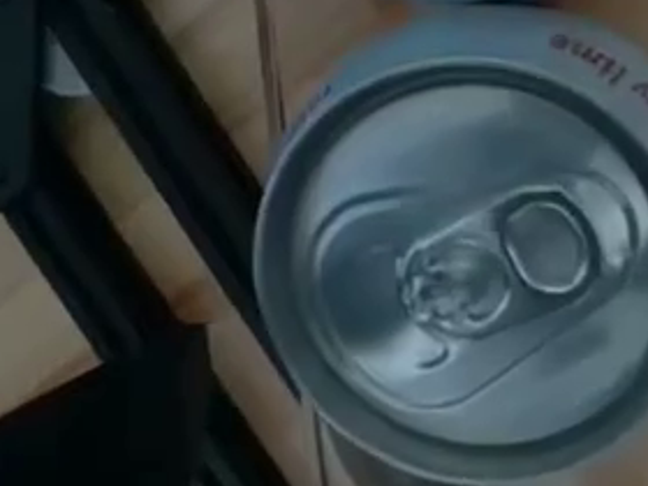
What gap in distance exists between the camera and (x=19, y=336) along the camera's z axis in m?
0.29

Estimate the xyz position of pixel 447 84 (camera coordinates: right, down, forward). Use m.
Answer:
(0.022, -0.028, 0.130)

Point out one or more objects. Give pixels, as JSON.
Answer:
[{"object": "upright silver-white can", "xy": [494, 246]}]

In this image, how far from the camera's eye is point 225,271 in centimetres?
24.2

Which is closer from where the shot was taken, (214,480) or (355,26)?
(355,26)

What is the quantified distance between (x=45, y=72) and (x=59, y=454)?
20.0 centimetres

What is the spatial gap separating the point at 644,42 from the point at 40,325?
22.9 centimetres

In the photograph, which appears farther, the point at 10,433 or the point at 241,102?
the point at 241,102

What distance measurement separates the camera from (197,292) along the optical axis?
0.852 ft

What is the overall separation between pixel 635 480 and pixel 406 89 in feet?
0.51

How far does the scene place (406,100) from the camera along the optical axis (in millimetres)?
134

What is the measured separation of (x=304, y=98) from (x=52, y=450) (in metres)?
0.17

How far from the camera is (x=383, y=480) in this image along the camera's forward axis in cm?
24.1

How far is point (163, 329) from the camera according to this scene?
263 millimetres

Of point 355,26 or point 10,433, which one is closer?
point 10,433

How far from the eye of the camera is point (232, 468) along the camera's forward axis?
25.9cm

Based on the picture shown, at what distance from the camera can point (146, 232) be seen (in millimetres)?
261

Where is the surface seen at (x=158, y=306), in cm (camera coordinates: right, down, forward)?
(-5.6, 2.2, 26.5)
